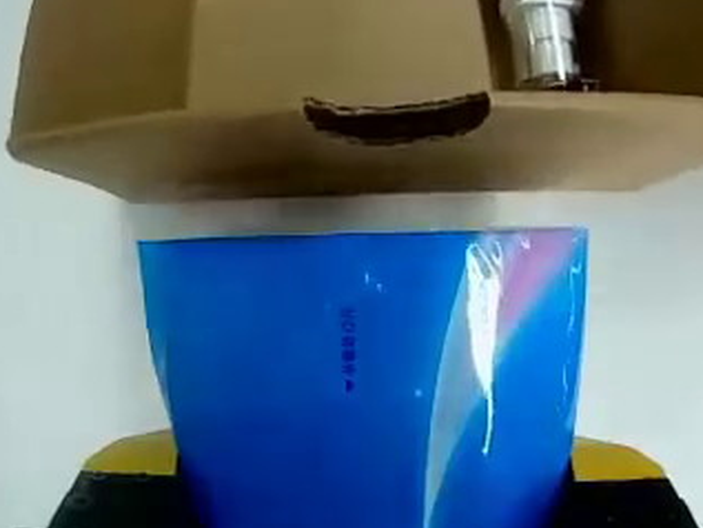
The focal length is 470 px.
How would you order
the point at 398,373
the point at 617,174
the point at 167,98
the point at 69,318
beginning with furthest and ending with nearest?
1. the point at 69,318
2. the point at 167,98
3. the point at 617,174
4. the point at 398,373

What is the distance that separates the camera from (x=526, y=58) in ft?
0.441

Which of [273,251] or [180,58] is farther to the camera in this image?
[180,58]

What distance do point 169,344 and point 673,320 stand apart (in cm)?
17.3

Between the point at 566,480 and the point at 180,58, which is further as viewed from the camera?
the point at 180,58

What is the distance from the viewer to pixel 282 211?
0.159m

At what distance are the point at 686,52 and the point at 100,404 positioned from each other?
0.754 feet

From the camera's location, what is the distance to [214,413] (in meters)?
0.077

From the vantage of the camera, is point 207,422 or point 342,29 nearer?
point 207,422

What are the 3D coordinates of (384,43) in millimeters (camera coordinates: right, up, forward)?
(12, 79, 154)

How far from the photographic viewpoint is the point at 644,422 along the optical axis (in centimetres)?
15.2

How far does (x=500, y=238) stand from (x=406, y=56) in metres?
0.107

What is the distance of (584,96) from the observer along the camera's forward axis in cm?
6.4

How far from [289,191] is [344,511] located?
9.9 cm

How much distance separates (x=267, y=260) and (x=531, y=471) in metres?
0.061

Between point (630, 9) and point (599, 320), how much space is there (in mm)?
106

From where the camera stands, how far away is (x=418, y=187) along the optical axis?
0.469 feet

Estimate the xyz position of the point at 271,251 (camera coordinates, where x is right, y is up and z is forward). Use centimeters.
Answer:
(-1.3, 0.2, 7.3)

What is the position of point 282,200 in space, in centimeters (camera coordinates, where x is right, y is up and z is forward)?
(-2.4, 2.2, 15.9)

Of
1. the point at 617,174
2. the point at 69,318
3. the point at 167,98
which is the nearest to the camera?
the point at 617,174

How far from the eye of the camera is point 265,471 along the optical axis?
7.6cm

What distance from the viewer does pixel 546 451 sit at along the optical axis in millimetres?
77

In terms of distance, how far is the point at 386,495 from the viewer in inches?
2.90
